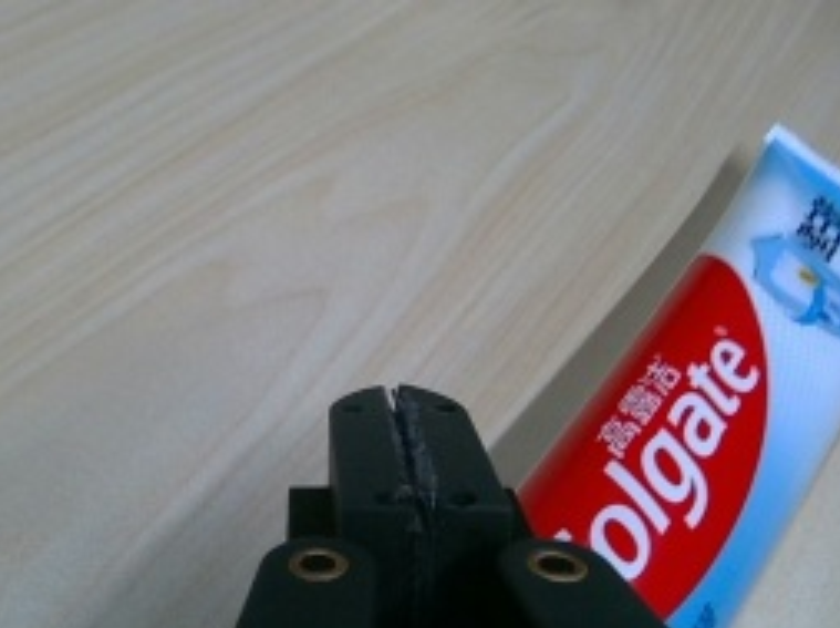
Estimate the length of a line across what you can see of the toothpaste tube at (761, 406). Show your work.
Actual size: about 4.0 cm
Edge pixels: (649, 327), (826, 452)
Size in the image = sqrt((826 - 649)^2 + (452 - 327)^2) = 217 px
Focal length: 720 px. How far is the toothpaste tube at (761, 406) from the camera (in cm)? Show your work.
Distance from the camera = focal length * actual size / size in the image = 720 * 4.0 / 217 = 13.3 cm
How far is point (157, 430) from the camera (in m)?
0.142
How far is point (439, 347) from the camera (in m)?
0.161
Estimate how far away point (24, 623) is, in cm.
12.1
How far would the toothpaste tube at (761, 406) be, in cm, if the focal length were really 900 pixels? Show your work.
Distance from the camera = focal length * actual size / size in the image = 900 * 4.0 / 217 = 16.6 cm
